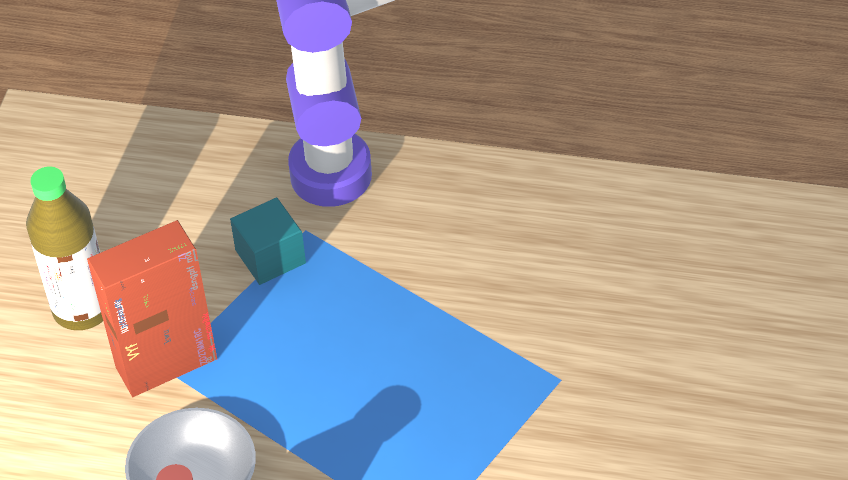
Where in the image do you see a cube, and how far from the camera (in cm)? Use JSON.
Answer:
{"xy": [268, 240], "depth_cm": 187.2}

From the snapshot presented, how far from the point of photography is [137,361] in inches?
70.36

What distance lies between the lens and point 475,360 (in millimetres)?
1838

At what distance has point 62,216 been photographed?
1.763 meters

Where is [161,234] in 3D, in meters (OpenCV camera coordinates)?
(-0.236, -0.005, 1.729)

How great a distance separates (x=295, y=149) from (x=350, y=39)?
1174mm

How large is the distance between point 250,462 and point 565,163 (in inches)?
19.03

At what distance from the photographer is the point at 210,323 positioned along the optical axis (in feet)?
5.915

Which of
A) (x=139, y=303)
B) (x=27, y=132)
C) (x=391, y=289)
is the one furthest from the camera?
(x=27, y=132)

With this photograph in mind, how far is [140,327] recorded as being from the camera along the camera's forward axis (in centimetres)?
175.5

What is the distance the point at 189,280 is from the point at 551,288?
1.209 feet

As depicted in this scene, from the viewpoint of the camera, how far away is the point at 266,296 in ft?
6.217

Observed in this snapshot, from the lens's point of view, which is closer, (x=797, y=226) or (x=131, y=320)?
(x=131, y=320)

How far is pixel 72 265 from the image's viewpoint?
180.0 centimetres

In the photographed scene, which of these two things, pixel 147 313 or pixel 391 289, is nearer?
pixel 147 313

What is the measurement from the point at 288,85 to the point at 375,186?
0.150 meters

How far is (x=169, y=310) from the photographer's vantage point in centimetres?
175.9

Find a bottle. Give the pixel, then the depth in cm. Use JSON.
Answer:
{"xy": [63, 250], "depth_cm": 178.1}

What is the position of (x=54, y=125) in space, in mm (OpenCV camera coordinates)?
(-393, -122, 2050)
